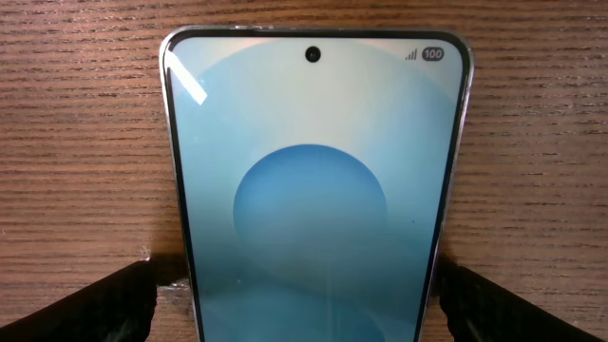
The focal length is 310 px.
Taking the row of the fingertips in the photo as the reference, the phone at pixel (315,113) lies above it.
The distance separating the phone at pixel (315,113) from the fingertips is 2 in.
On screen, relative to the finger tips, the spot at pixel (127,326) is lower.
